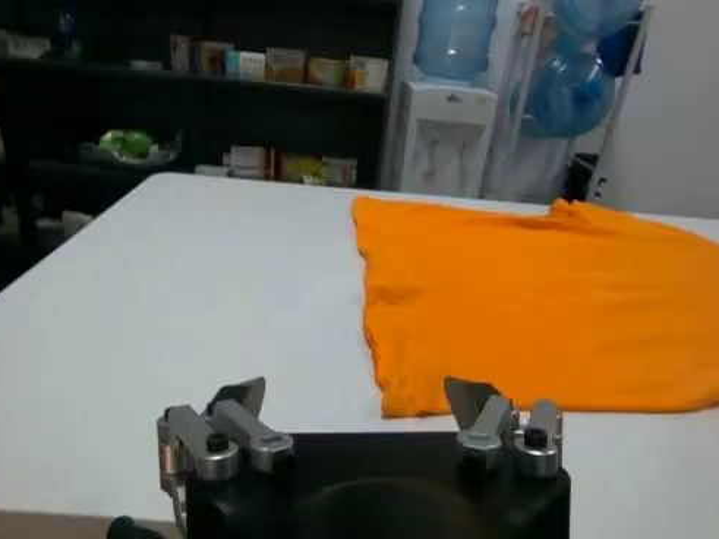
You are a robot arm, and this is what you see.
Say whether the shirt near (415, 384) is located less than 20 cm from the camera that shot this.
No

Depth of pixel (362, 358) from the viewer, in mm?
378 mm

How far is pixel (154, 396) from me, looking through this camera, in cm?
31.5 cm

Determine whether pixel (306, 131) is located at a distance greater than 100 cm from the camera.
Yes

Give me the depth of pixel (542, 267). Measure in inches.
22.3 in

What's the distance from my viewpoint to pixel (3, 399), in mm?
295 mm

